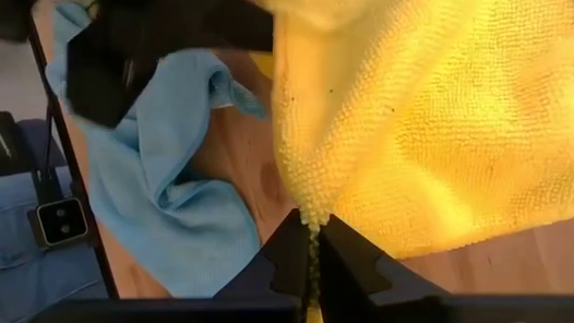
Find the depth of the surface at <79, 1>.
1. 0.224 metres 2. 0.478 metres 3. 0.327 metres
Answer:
3. 0.327 metres
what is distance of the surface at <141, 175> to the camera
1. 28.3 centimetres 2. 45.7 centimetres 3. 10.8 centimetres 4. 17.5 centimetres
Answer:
1. 28.3 centimetres
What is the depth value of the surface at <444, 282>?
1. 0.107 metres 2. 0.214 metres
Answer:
2. 0.214 metres
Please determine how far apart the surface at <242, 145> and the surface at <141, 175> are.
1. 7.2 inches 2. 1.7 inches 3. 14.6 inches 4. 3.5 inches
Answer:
4. 3.5 inches
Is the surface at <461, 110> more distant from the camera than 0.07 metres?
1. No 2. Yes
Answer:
2. Yes
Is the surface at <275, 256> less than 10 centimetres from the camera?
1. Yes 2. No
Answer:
1. Yes
